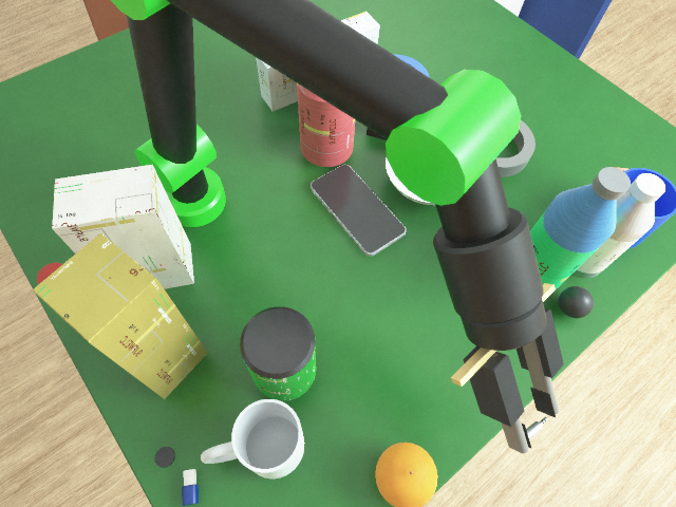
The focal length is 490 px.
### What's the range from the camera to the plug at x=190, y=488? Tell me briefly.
Close to 19.7 in.

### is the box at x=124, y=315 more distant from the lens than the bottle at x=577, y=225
nope

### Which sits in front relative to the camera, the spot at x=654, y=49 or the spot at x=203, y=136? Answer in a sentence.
The spot at x=203, y=136 sits closer.

